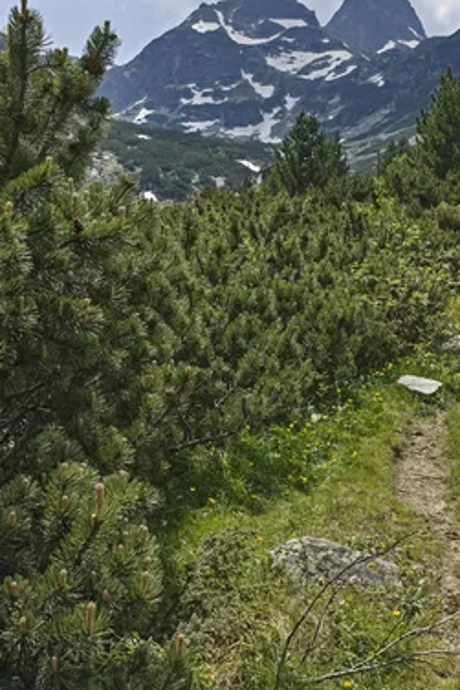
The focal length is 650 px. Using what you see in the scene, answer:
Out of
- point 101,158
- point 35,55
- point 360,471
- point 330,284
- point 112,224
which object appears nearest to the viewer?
point 112,224

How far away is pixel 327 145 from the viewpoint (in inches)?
1266

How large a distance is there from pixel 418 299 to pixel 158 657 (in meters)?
12.1

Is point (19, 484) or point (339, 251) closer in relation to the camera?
point (19, 484)

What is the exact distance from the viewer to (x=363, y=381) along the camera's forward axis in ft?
39.2

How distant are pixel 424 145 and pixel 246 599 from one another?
32.3 m

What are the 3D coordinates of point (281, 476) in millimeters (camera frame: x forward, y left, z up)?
(8812, -694, -1777)

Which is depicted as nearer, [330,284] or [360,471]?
[360,471]

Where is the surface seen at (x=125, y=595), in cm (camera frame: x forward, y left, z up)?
(344, 55, -131)

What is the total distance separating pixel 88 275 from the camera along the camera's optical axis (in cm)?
437

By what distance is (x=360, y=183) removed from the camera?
89.0ft

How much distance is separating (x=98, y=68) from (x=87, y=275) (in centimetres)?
193

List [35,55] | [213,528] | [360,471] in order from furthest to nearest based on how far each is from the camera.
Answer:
[360,471]
[213,528]
[35,55]

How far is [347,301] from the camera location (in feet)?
43.0

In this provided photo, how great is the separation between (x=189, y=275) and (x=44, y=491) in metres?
6.83

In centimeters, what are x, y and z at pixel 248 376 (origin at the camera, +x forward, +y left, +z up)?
(974, -28, -46)

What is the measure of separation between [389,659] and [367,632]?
36cm

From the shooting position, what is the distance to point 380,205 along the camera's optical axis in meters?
25.0

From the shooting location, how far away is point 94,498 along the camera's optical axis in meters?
3.45

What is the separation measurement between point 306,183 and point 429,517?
23.2 m

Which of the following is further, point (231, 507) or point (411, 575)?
point (231, 507)

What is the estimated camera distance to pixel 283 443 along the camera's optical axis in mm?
9466

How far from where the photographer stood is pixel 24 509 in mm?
3575
